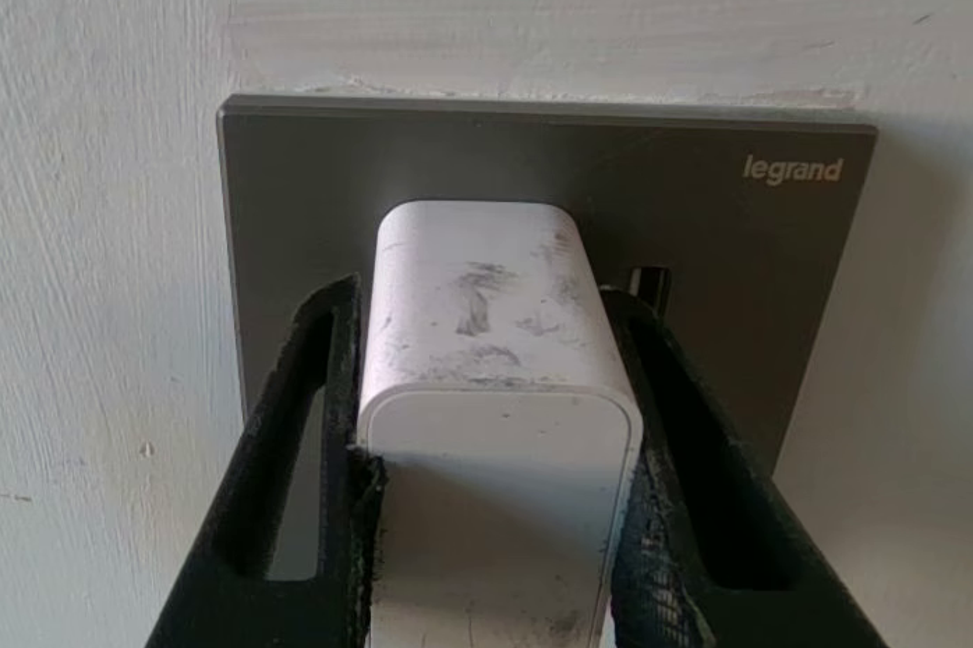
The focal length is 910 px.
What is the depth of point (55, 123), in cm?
13.3
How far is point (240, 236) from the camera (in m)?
0.131
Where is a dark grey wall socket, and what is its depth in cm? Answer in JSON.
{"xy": [708, 197], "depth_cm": 12.5}
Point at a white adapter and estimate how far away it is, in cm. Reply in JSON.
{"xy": [498, 406], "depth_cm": 9.5}
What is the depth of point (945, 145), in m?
0.128
